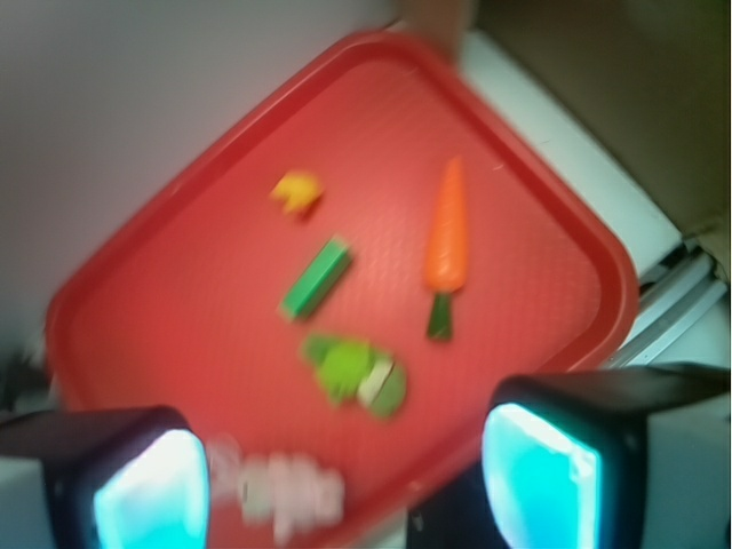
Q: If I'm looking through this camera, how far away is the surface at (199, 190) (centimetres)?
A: 30.5 centimetres
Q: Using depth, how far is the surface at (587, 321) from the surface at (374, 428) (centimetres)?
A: 16.1 centimetres
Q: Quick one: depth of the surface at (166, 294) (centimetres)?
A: 30.2 centimetres
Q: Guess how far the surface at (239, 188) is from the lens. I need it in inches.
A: 11.8 inches
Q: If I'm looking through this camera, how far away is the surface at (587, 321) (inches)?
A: 9.6 inches
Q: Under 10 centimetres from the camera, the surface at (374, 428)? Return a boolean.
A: False
